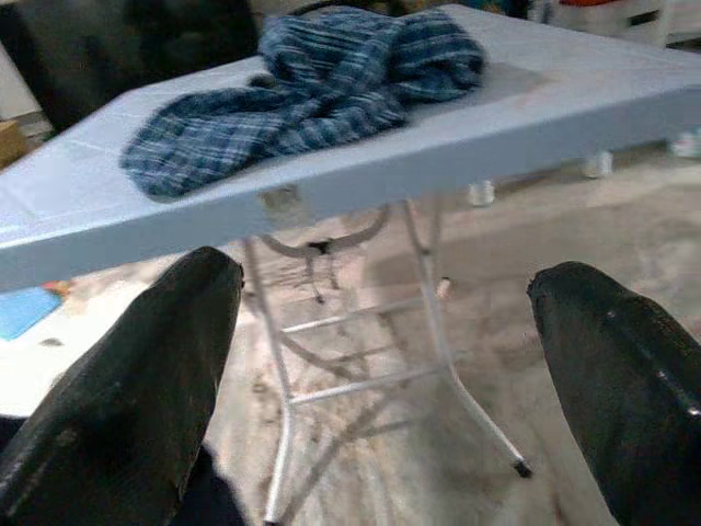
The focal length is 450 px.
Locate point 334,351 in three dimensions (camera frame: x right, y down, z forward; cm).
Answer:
(-4.1, 24.0, 117.7)

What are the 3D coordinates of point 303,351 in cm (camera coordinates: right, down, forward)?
(-12.3, 24.4, 119.8)

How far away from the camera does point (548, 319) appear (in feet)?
0.309

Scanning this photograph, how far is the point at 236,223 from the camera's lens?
1.147 feet

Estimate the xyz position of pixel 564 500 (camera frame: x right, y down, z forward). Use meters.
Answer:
(0.381, 0.426, 0.792)

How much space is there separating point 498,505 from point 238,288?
880mm

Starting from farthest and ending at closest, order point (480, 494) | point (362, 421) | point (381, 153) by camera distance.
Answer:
point (362, 421)
point (480, 494)
point (381, 153)

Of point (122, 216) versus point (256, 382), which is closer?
point (122, 216)

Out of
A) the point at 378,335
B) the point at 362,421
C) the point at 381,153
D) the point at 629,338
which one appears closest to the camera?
the point at 629,338

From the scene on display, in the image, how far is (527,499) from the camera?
804 millimetres

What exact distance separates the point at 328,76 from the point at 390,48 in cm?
5.9

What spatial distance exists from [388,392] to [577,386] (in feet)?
3.277

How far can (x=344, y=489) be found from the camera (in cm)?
88.3

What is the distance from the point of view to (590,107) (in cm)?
33.5

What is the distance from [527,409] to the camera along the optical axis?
3.044 ft

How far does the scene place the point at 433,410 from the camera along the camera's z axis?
977 mm

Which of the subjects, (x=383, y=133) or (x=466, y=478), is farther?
(x=466, y=478)

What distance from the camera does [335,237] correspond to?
89.0cm

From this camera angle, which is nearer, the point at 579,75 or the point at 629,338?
the point at 629,338

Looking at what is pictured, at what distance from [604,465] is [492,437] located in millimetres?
913

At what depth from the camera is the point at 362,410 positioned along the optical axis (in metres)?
1.017

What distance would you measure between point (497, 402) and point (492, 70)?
723 mm

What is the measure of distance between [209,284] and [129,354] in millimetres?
25
